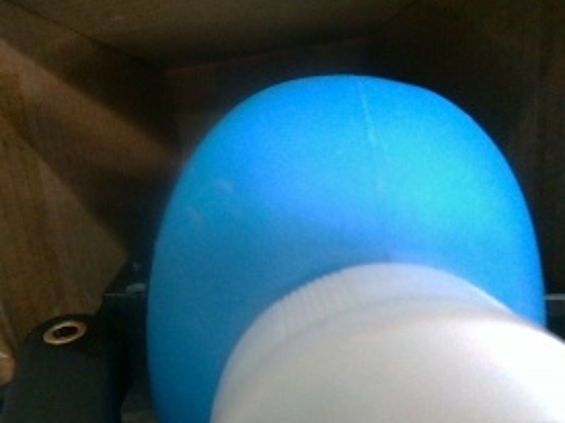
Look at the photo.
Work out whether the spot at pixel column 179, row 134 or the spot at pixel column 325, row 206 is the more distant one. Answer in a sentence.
Looking at the spot at pixel column 179, row 134 and the spot at pixel column 325, row 206, the one further back is the spot at pixel column 179, row 134.
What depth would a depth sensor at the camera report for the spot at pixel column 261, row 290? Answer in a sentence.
In camera coordinates, the spot at pixel column 261, row 290 has a depth of 6.8 centimeters.
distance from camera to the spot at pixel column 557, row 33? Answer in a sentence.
The spot at pixel column 557, row 33 is at a depth of 8.0 centimeters.
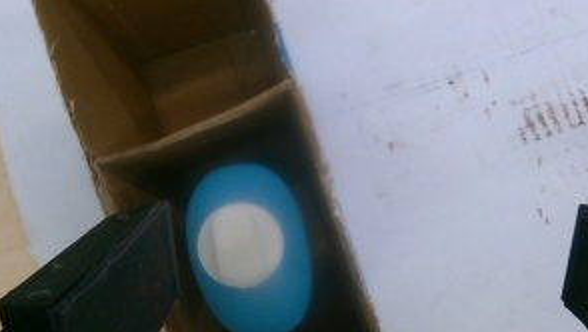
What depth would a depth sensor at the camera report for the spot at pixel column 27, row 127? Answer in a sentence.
In camera coordinates, the spot at pixel column 27, row 127 has a depth of 37.2 centimeters.
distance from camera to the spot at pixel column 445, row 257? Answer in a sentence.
The spot at pixel column 445, row 257 is at a depth of 36.9 centimeters.
